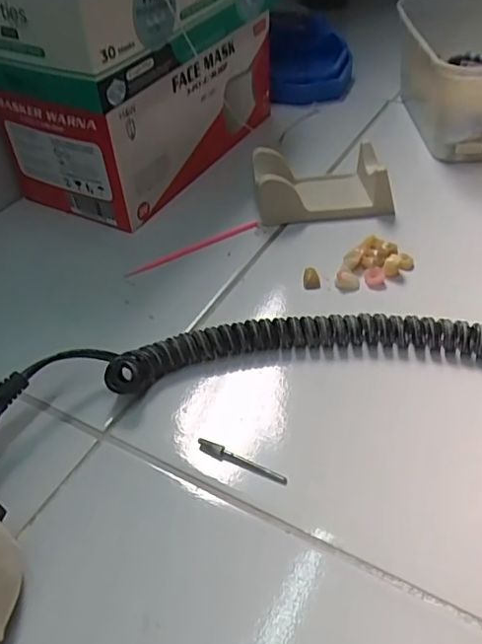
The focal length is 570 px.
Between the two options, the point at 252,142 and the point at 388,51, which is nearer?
the point at 252,142

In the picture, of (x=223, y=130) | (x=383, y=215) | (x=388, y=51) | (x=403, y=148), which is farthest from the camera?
(x=388, y=51)

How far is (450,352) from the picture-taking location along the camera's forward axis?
29.1 centimetres

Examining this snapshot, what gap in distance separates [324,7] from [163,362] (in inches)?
21.72

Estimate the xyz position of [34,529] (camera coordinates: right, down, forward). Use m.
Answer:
(-0.088, 0.088, 0.241)

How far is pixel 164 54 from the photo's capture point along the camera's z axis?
0.337 metres

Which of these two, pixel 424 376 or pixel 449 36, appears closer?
pixel 424 376

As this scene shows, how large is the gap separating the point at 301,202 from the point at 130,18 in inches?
5.70

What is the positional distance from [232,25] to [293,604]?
36.0 cm

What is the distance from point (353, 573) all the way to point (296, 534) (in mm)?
27

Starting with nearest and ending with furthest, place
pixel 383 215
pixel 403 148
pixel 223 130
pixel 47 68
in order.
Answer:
pixel 47 68 < pixel 383 215 < pixel 223 130 < pixel 403 148

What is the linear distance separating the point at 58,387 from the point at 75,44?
0.174 meters

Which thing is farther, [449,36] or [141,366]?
[449,36]

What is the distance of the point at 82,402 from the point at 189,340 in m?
0.062

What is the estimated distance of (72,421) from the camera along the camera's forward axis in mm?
278

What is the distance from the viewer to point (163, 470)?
258 millimetres

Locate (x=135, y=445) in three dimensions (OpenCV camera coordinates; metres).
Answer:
(-0.050, 0.058, 0.267)

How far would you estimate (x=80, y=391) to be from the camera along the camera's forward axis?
0.287m

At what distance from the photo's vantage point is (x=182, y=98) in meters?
0.375

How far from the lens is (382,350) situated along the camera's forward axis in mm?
296

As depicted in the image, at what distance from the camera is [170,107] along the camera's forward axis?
1.214 feet

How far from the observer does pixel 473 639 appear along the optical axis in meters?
0.202

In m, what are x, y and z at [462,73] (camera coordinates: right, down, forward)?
(0.144, -0.161, 0.370)
